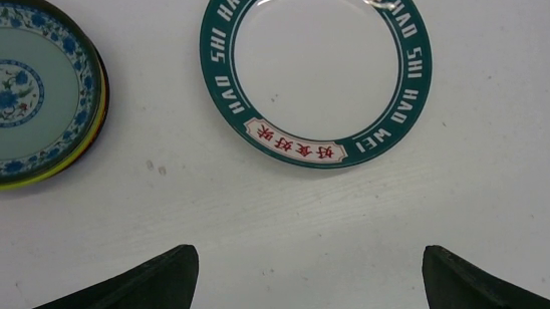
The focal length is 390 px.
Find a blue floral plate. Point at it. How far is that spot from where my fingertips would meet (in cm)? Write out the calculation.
Where the fingertips would meet: pixel (308, 254), depth ~ 14.9 cm
Blue floral plate: pixel (35, 100), depth ~ 30.0 cm
Ahead = object depth - fingertip depth = 30.0 - 14.9 = 15.1 cm
Right of the fingertips ~ -21.8 cm
Down from the fingertips ~ -10.2 cm
Distance = sqrt(ahead**2 + right**2 + down**2) = sqrt(15.1**2 + (-21.8)**2 + (-10.2)**2) = 28.4 cm
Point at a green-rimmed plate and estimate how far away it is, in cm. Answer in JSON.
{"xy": [316, 64], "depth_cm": 36.4}
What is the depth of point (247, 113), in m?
0.325
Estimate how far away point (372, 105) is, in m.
0.370
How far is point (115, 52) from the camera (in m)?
0.334
